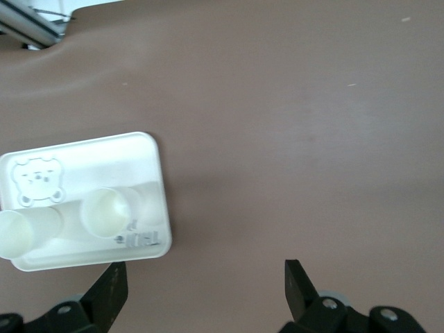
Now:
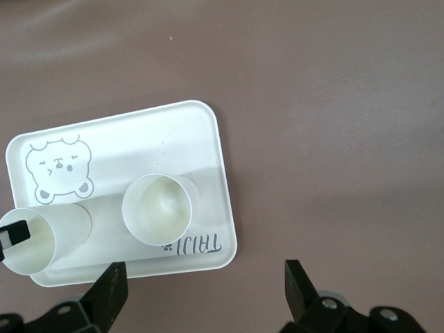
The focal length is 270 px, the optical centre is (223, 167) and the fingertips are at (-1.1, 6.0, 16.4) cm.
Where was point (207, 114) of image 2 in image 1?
[149, 142]
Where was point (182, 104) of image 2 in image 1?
[131, 134]
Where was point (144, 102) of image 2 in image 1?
[104, 130]
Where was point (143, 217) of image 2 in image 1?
[99, 219]
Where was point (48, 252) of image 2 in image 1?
[27, 243]
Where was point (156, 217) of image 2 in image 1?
[109, 219]
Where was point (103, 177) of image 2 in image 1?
[72, 186]
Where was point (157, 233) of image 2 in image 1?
[108, 231]
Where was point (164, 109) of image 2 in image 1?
[117, 137]
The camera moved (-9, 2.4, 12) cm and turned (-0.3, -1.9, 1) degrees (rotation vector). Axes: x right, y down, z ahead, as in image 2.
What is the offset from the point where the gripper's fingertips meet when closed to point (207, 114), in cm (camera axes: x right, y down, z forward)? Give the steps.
In image 1: (149, 142)
Lens distortion: small
Without the rotation = (149, 142) rotated by (0.3, 1.9, -1) degrees = (158, 142)
Shift in x = 158 − 207 = -49 px
Pixels from centre = 158 − 223 = -65 px
Depth = (focal length × move right − pixels from centre × move ahead) ÷ shift = (270 × (-9) − (-65) × 12) ÷ (-49) = (-2430 − (-780)) ÷ (-49) = -1650 ÷ (-49) = 33.7 cm
Right of the camera = (x − centre x) × depth ÷ focal length = (207 − 223) × 33.7 ÷ 270 = -2.0 cm
Down from the camera = (y − centre y) × depth ÷ focal length = (114 − 167) × 33.7 ÷ 270 = -6.6 cm
Offset = (right, down, depth) − fingertips = (-2.0, -6.6, 33.7) − (-1.1, 6.0, 16.4) = (-0.9, -12.6, 17.3) cm
If I closed now, would that point be between the fingertips? no
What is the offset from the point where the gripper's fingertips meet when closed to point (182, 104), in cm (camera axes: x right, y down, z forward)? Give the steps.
In image 1: (131, 134)
Lens distortion: small
Without the rotation = (131, 134) rotated by (0.3, 1.9, -1) degrees = (140, 134)
Shift in x = 140 − 182 = -42 px
Pixels from centre = 140 − 223 = -83 px
Depth = (focal length × move right − pixels from centre × move ahead) ÷ shift = (270 × (-9) − (-83) × 12) ÷ (-42) = (-2430 − (-996)) ÷ (-42) = -1434 ÷ (-42) = 34.1 cm
Right of the camera = (x − centre x) × depth ÷ focal length = (182 − 223) × 34.1 ÷ 270 = -5.2 cm
Down from the camera = (y − centre y) × depth ÷ focal length = (104 − 167) × 34.1 ÷ 270 = -8.0 cm
Offset = (right, down, depth) − fingertips = (-5.2, -8.0, 34.1) − (-1.1, 6.0, 16.4) = (-4.1, -14.0, 17.7) cm
If I closed now, would that point be between the fingertips? no
